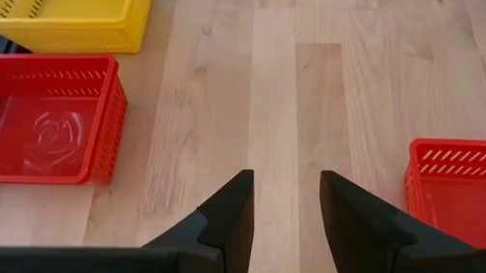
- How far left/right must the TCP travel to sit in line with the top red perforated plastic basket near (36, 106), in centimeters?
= 23.4 left
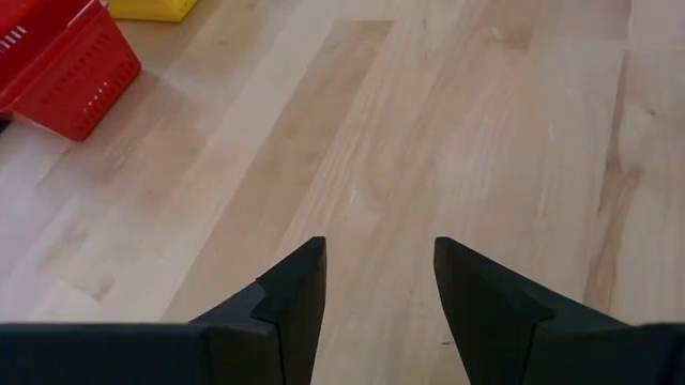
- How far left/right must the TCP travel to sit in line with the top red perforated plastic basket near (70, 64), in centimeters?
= 21.7 left
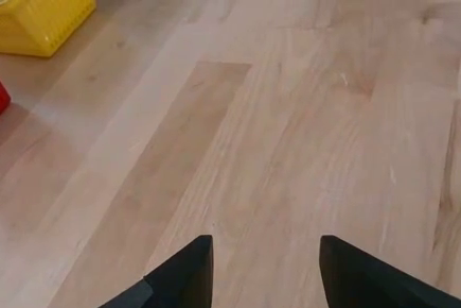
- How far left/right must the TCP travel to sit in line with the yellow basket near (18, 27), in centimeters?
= 20.8 left
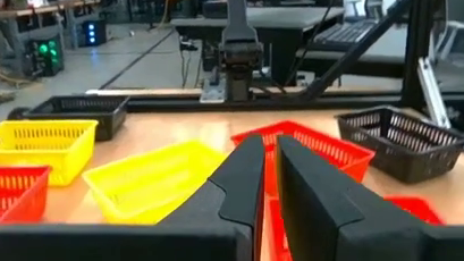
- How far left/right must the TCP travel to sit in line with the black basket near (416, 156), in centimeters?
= 21.9 right
